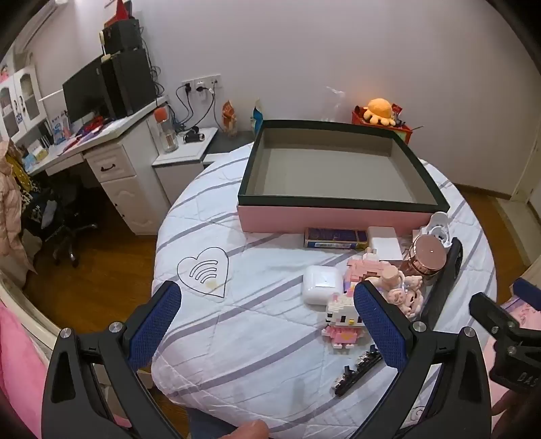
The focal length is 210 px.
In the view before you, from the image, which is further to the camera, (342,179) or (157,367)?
(342,179)

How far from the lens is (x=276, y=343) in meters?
0.170

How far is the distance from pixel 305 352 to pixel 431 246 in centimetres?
17.0

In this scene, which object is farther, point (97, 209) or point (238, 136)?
point (97, 209)

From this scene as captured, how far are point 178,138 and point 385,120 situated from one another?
3.963 ft

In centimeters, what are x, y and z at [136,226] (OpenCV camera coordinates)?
(-83.0, 2.3, 115.0)

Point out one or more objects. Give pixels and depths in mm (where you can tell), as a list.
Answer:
- blue packet (335, 238): 237 mm
- doll (404, 289)
- white desk (112, 159): 770 mm
- black hair clip (358, 371): 137 mm
- white earbud case (321, 284): 194 mm
- empty pink box (338, 211): 226 mm

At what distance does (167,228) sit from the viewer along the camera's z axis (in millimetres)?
280

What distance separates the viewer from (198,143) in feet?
3.508

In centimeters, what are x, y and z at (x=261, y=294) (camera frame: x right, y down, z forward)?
(-0.5, 7.5, 20.6)

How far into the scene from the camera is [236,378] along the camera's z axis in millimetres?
149

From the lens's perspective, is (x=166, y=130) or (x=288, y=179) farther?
(x=166, y=130)

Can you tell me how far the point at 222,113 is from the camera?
3.372ft

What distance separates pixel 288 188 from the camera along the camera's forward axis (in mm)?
315

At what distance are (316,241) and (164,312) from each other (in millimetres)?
188

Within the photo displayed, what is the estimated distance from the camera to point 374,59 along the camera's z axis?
2.556ft

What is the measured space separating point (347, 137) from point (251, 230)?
0.929 ft

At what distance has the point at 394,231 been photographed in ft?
0.749
